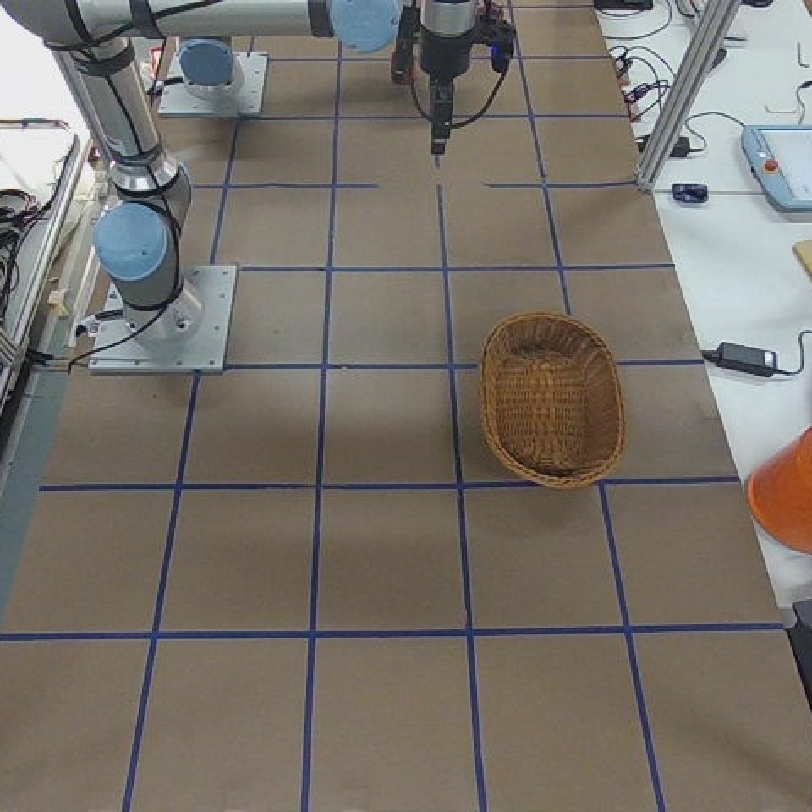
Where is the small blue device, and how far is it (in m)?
(685, 192), 1.496 m
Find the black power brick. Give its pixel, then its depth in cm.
(726, 354), 126.6 cm
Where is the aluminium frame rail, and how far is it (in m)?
(709, 36), 1.102 m
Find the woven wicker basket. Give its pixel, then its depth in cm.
(552, 383), 114.1 cm
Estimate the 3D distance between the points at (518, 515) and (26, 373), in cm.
174.7
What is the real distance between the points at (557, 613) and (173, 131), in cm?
137.8
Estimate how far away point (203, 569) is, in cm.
99.7
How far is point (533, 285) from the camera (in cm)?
127.5
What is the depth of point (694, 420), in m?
1.119
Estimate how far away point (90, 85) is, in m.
0.914
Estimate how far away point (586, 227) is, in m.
1.355
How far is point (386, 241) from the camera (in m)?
1.345
